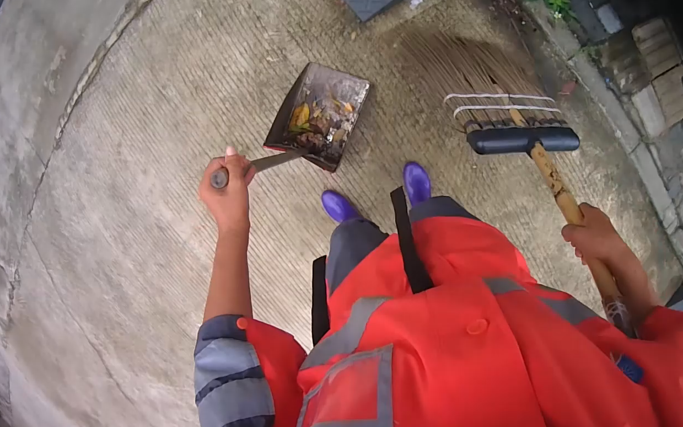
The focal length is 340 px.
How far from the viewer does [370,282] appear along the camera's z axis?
1.640 ft

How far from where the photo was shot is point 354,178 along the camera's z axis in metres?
1.252

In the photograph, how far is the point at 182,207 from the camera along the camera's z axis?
52.70 inches

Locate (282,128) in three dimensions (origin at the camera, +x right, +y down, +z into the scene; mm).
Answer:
(-212, -300, 1164)

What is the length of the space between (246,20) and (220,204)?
99.6cm

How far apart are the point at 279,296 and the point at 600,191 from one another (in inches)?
58.54

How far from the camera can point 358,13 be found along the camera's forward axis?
103.4 centimetres

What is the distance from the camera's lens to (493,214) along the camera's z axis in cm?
123.8

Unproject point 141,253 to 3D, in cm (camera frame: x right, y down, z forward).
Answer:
(-99.3, 16.7, 145.6)

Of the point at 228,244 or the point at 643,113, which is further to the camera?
the point at 643,113

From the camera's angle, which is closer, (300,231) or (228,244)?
(228,244)

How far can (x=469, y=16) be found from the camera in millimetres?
1001

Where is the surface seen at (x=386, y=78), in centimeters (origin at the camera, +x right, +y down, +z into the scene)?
(14.7, -47.9, 112.1)

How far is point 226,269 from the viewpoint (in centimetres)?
40.3

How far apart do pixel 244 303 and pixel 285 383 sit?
13.0cm

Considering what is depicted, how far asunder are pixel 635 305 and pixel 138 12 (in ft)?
5.999

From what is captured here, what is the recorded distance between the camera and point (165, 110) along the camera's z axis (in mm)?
1239

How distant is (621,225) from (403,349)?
1.572m

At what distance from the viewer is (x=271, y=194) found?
1311 millimetres

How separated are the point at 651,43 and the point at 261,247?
1.961 m
